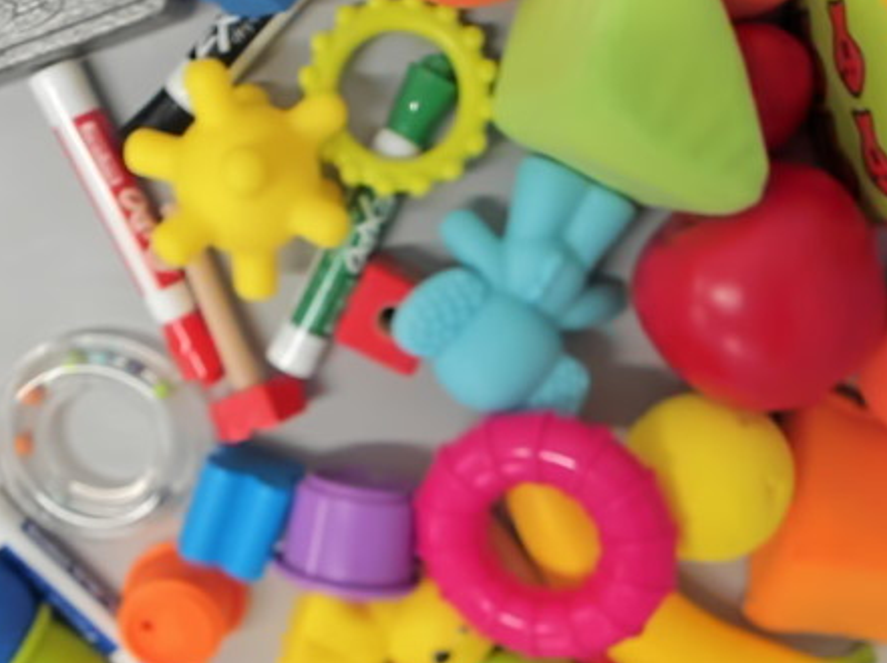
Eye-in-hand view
Which way would a fan aimed from the red apple at (759, 302) at the purple cup at (348, 539) push the air, left or right as seen by the camera?
Answer:
left
From the camera, which is not to the right of the other, the red apple at (759, 302) or the purple cup at (348, 539)?
Answer:
the purple cup
Measuring in pixels up from the bottom edge of the photo, is the purple cup at (348, 539) at a greater height than the red apple at (759, 302)?
Answer:
no
